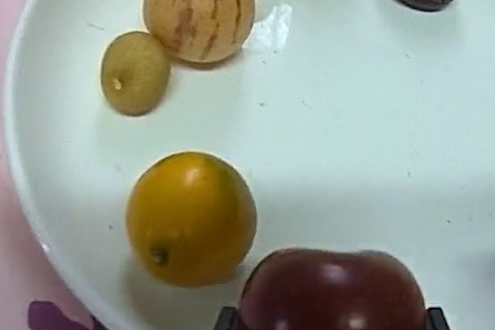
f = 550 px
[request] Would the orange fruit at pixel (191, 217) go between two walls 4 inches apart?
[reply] yes
